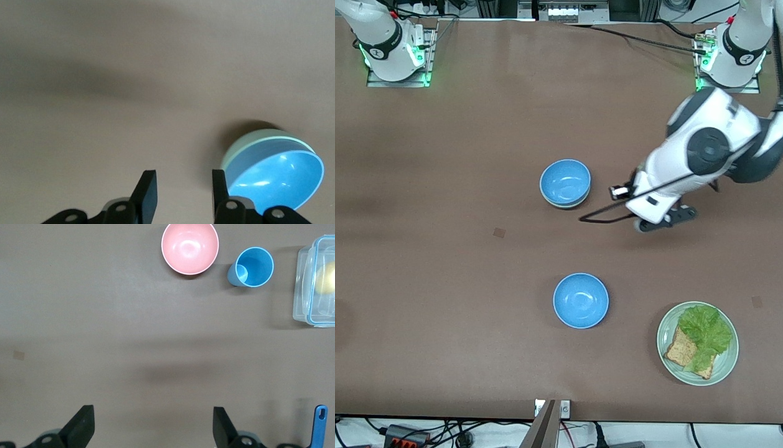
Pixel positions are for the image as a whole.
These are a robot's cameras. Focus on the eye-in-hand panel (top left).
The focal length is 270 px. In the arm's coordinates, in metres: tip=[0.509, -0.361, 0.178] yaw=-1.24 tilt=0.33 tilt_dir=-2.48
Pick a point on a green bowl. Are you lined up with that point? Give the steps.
Green bowl: pixel (250, 142)
Going straight down, the gripper lands at: (175, 76)
Error right in the image ≈ 0.084 m
Error up in the image ≈ -0.068 m
Image right, in the arm's axes = (cos(yaw), sin(yaw)) = (cos(-1.24), sin(-1.24)) = (0.325, -0.946)
Image up, in the arm's axes = (-sin(yaw), cos(yaw)) = (0.946, 0.325)
Move = error right × image right + error up × image up = 0.084 × (0.325, -0.946) + (-0.068) × (0.946, 0.325) = (-0.037, -0.102) m
Target = tip + move = (0.509, -0.361) + (-0.037, -0.102) = (0.472, -0.463) m
Distance to move = √((-0.037)² + (-0.102)²) = 0.109 m
Lined up (within 0.02 m)? 0.109 ≥ 0.02, so no
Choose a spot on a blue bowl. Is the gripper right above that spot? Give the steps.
Blue bowl: pixel (277, 172)
Going straight down, the gripper lands at: (175, 76)
Error right in the image ≈ 0.131 m
Error up in the image ≈ -0.136 m
Image right, in the arm's axes = (cos(yaw), sin(yaw)) = (cos(-1.24), sin(-1.24)) = (0.325, -0.946)
Image up, in the arm's axes = (-sin(yaw), cos(yaw)) = (0.946, 0.325)
Move = error right × image right + error up × image up = 0.131 × (0.325, -0.946) + (-0.136) × (0.946, 0.325) = (-0.086, -0.168) m
Target = tip + move = (0.509, -0.361) + (-0.086, -0.168) = (0.423, -0.529) m
Distance to move = √((-0.086)² + (-0.168)²) = 0.189 m
Lined up (within 0.02 m)? 0.189 ≥ 0.02, so no
